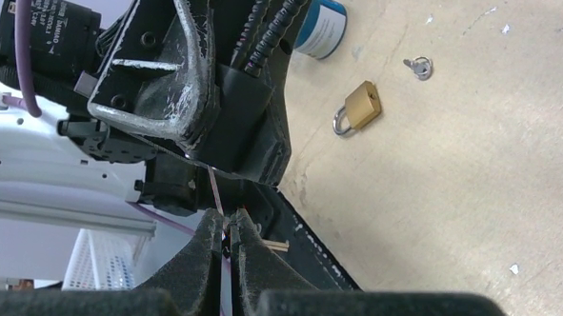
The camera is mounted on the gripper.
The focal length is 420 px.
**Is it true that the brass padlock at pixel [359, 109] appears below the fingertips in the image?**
No.

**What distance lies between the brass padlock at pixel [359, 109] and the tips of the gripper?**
Distance is 10.9 inches.

